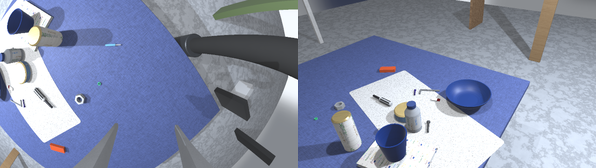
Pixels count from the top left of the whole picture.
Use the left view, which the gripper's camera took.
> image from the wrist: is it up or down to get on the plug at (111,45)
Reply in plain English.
Move the hand up.
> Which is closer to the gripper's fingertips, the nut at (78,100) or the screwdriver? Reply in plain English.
I'd say the nut.
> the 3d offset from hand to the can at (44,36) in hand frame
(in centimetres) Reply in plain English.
You'd move 25.8 centimeters left, 13.8 centimeters up and 11.7 centimeters forward.
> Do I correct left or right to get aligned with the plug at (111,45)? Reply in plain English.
Should be left.
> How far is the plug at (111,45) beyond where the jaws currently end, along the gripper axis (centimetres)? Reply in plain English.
That'd be 26.2 centimeters.
